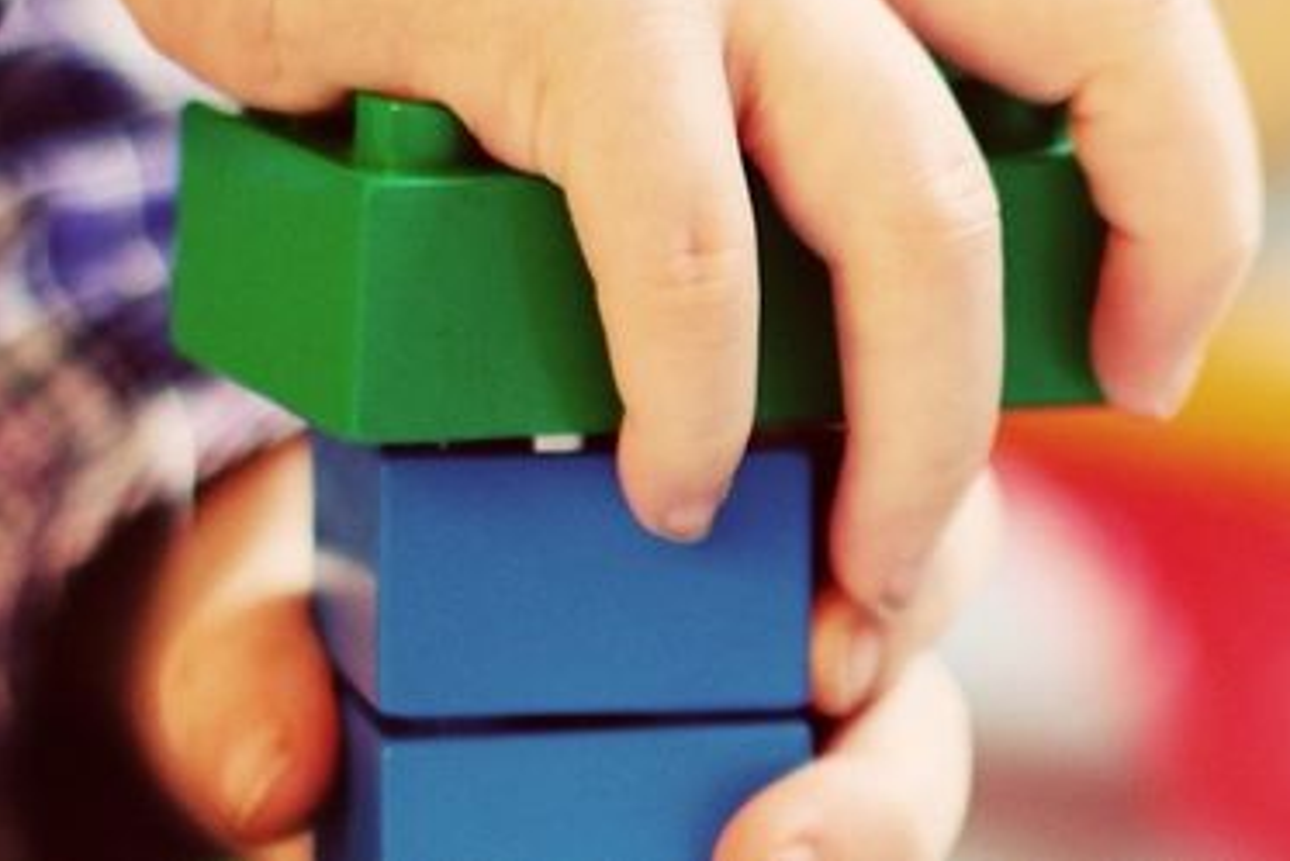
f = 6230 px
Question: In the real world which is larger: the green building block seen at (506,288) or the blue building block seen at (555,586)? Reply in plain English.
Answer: I think the green building block.

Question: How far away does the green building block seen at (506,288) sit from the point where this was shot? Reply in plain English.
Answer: 42.2cm, roughly.

